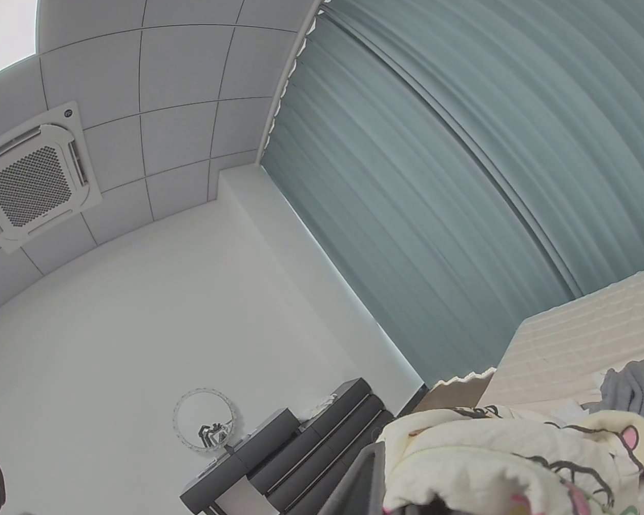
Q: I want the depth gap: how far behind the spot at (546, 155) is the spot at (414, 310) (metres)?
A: 1.01m.
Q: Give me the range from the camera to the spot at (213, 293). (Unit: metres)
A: 2.43m.
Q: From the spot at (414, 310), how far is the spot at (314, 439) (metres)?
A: 1.27m.
